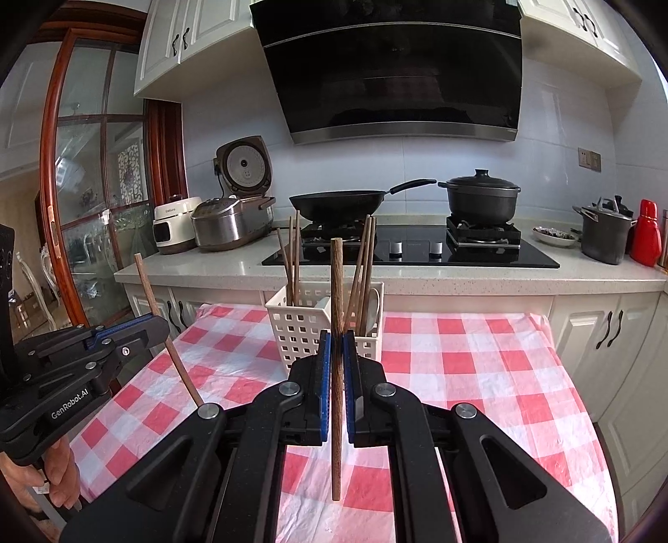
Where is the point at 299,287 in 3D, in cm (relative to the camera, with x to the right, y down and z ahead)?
(-5.6, 1.8, 40.0)

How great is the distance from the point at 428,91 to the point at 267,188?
2.511 ft

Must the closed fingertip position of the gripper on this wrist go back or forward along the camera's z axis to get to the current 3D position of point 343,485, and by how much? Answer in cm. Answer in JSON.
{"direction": "forward", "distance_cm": 8.8}

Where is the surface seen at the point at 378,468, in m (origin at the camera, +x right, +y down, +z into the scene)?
(0.049, 0.221, 0.235)

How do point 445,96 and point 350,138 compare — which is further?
point 350,138

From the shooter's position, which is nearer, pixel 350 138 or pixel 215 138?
pixel 350 138

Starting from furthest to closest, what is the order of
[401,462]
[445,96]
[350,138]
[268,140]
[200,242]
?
1. [268,140]
2. [350,138]
3. [200,242]
4. [445,96]
5. [401,462]

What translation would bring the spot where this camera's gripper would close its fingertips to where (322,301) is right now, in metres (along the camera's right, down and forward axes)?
(-0.021, 0.002, 0.258)

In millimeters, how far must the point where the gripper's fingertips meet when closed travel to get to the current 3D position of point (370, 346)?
201

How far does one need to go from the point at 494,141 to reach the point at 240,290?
43.31 inches

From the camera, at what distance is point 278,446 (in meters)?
0.058

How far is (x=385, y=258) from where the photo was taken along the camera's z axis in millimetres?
620

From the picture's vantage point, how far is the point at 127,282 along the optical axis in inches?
31.41

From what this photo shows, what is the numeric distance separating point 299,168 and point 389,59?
2.001ft

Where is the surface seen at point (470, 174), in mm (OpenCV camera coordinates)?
(555, -420, 901)

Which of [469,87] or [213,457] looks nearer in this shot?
[213,457]

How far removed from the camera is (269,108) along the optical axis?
3.218ft

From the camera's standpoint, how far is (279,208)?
1166mm

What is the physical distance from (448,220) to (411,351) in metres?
0.533

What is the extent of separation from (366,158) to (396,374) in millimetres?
881

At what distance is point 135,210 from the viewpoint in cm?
118.6

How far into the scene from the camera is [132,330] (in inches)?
4.81

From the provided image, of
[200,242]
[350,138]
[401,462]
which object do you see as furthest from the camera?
[350,138]

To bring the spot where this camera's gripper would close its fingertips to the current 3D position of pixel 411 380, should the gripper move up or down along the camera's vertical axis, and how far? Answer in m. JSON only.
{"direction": "down", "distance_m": 0.126}

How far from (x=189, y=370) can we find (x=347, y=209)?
22.42 inches

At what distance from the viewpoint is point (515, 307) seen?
48.1cm

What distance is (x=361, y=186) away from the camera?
1.037 meters
